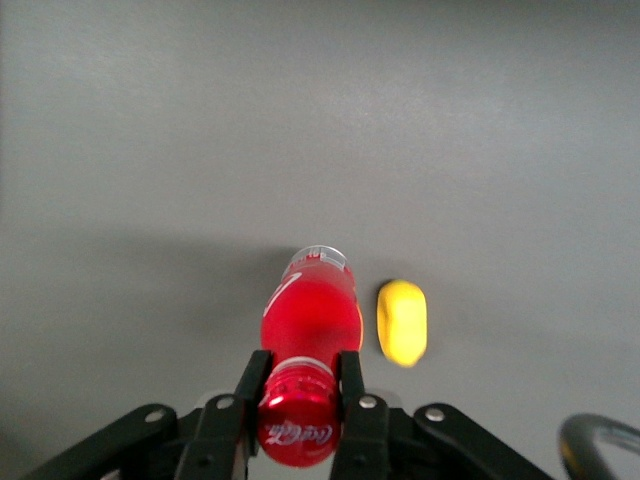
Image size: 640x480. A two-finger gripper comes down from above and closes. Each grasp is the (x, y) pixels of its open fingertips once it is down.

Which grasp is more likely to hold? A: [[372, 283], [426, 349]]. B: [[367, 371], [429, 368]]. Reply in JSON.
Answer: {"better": "A", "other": "misses"}

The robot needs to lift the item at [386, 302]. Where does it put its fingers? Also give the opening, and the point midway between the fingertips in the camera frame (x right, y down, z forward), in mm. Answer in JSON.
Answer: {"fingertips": [[367, 318], [431, 317]], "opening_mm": 63, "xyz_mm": [73, 76, 376]}

